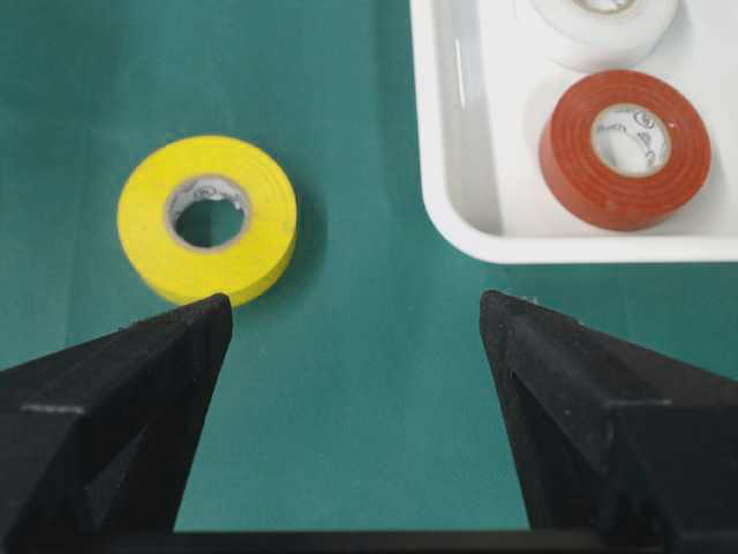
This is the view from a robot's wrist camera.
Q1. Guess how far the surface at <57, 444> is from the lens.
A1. I'd say 8.4 centimetres.

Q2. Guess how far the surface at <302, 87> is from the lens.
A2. I'd say 35.3 centimetres.

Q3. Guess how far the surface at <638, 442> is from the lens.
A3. I'd say 8.2 centimetres.

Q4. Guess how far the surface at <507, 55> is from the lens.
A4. I'd say 36.2 centimetres.

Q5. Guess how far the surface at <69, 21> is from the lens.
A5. I'd say 35.6 centimetres.

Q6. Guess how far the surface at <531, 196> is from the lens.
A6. I'd say 33.8 centimetres.

